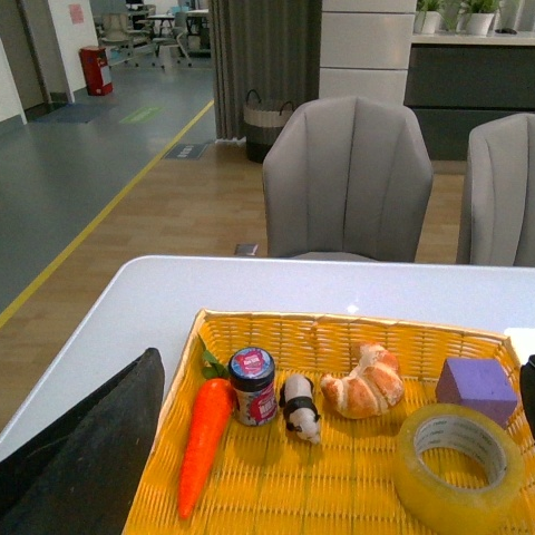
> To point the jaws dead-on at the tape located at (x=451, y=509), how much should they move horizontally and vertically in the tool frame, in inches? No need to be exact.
Right 5in, down 11in.
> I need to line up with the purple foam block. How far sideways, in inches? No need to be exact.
Right 7in.
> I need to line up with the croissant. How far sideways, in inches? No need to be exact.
Right 3in.
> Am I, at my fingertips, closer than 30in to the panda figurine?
Yes.
